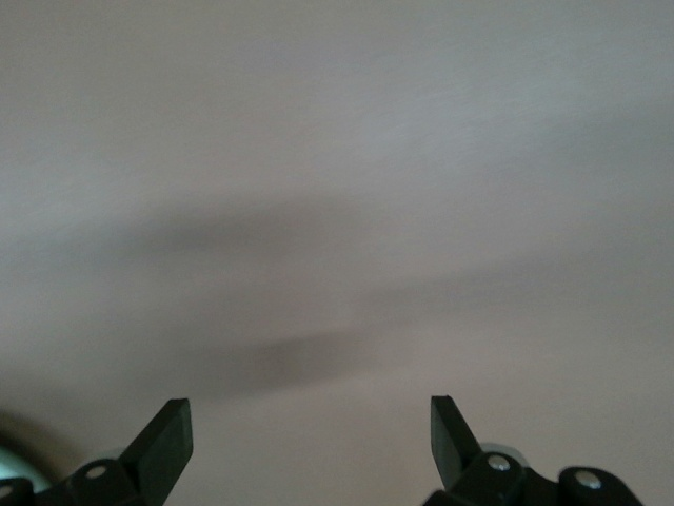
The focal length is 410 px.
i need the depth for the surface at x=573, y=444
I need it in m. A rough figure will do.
Around 0.29 m.

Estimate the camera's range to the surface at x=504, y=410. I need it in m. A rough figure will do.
Around 0.28 m.

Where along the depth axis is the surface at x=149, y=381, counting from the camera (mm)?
Around 268 mm.

